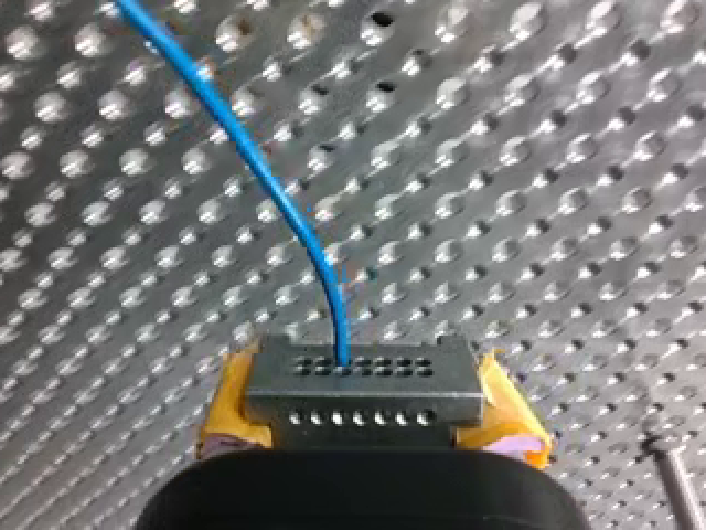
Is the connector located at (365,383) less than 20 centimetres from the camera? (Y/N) Y.
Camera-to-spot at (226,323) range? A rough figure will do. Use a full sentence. The picture puts the spot at (226,323) at a depth of 26 centimetres.
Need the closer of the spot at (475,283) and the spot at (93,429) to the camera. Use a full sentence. Of the spot at (93,429) and the spot at (475,283), the one nearer the lens is the spot at (475,283).
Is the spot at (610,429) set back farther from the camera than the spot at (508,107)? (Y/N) Y.
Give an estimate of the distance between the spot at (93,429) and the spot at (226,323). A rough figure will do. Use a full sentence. The straight-line distance between the spot at (93,429) and the spot at (226,323) is 11 centimetres.
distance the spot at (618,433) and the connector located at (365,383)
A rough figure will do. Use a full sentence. Measured point to point, the spot at (618,433) and the connector located at (365,383) are 23 centimetres apart.
